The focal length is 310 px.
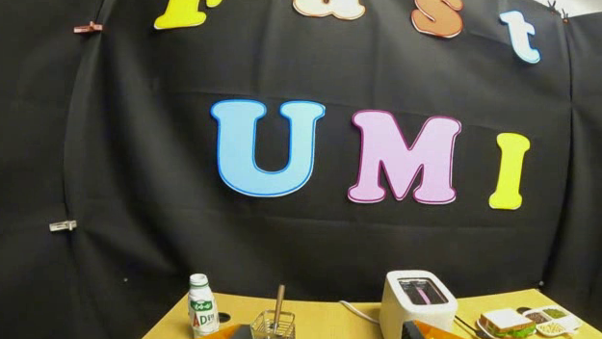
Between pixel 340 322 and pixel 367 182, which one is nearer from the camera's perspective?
pixel 340 322

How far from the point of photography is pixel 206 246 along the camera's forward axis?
931 millimetres

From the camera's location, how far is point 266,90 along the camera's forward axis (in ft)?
3.07

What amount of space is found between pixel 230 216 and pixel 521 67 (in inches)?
47.96

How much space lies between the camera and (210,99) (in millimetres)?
939

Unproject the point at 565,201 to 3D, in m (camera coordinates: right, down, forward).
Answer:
(1.079, 0.133, 0.928)

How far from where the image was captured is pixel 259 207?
95.4 cm

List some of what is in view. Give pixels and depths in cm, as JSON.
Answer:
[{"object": "small white bottle", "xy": [202, 306], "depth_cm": 56.5}, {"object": "white toaster", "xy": [418, 305], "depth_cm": 52.9}, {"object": "sandwich plate", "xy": [505, 325], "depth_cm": 51.3}, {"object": "stick", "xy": [280, 300], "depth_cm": 63.9}]

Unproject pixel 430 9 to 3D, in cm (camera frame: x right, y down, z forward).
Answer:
(44.1, -66.8, 91.3)

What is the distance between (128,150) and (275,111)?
519mm

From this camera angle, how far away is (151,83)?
938 mm

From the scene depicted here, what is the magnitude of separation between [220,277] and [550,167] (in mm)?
1294

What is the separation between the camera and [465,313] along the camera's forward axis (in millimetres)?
679

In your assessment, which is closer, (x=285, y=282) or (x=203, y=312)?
(x=203, y=312)

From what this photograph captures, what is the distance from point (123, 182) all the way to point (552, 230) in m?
1.63

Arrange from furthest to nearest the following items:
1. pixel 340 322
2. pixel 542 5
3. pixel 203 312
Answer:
pixel 542 5 → pixel 340 322 → pixel 203 312

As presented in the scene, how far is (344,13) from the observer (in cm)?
92.1

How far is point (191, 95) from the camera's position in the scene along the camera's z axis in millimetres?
939
